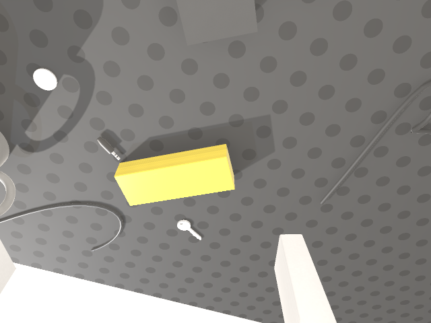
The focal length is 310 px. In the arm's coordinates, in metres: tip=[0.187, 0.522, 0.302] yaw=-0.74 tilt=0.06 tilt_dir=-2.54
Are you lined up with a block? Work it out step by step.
Block: pixel (176, 175)
Where the gripper would land: (191, 44)
Error right in the image: about -0.022 m
Error up in the image: about -0.145 m
Image right, in the arm's axes = (cos(yaw), sin(yaw)) = (cos(-0.74), sin(-0.74)) = (0.738, -0.674)
Image up, in the arm's axes = (-sin(yaw), cos(yaw)) = (0.674, 0.738)
Move = error right * image right + error up * image up = -0.022 * (0.738, -0.674) + (-0.145) * (0.674, 0.738) = (-0.114, -0.092) m
Goal = tip + move = (0.187, 0.522) + (-0.114, -0.092) = (0.073, 0.430) m
Distance to move = sqrt((-0.114)^2 + (-0.092)^2) = 0.146 m
Lined up (within 0.02 m)? 0.146 >= 0.02, so no
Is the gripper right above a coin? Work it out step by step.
Coin: pixel (45, 79)
Where the gripper would land: (191, 44)
Error right in the image: about -0.156 m
Error up in the image: about -0.035 m
Image right, in the arm's axes = (cos(yaw), sin(yaw)) = (cos(-0.74), sin(-0.74)) = (0.738, -0.674)
Image up, in the arm's axes = (-sin(yaw), cos(yaw)) = (0.674, 0.738)
Move = error right * image right + error up * image up = -0.156 * (0.738, -0.674) + (-0.035) * (0.674, 0.738) = (-0.139, 0.079) m
Goal = tip + move = (0.187, 0.522) + (-0.139, 0.079) = (0.048, 0.601) m
Distance to move = sqrt((-0.139)^2 + 0.079^2) = 0.160 m
Lined up (within 0.02 m)? 0.160 >= 0.02, so no
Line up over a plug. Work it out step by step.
Plug: pixel (107, 146)
Where the gripper would land: (191, 44)
Error right in the image: about -0.105 m
Error up in the image: about -0.118 m
Image right, in the arm's axes = (cos(yaw), sin(yaw)) = (cos(-0.74), sin(-0.74)) = (0.738, -0.674)
Image up, in the arm's axes = (-sin(yaw), cos(yaw)) = (0.674, 0.738)
Move = error right * image right + error up * image up = -0.105 * (0.738, -0.674) + (-0.118) * (0.674, 0.738) = (-0.157, -0.016) m
Goal = tip + move = (0.187, 0.522) + (-0.157, -0.016) = (0.030, 0.506) m
Distance to move = sqrt((-0.157)^2 + (-0.016)^2) = 0.158 m
Lined up to begin with (within 0.02 m)? 0.158 >= 0.02, so no
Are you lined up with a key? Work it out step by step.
Key: pixel (187, 227)
Where the gripper would land: (191, 44)
Error right in the image: about -0.018 m
Error up in the image: about -0.265 m
Image right, in the arm's axes = (cos(yaw), sin(yaw)) = (cos(-0.74), sin(-0.74)) = (0.738, -0.674)
Image up, in the arm's axes = (-sin(yaw), cos(yaw)) = (0.674, 0.738)
Move = error right * image right + error up * image up = -0.018 * (0.738, -0.674) + (-0.265) * (0.674, 0.738) = (-0.192, -0.183) m
Goal = tip + move = (0.187, 0.522) + (-0.192, -0.183) = (-0.005, 0.339) m
Distance to move = sqrt((-0.192)^2 + (-0.183)^2) = 0.265 m
Lined up (within 0.02 m)? 0.265 >= 0.02, so no
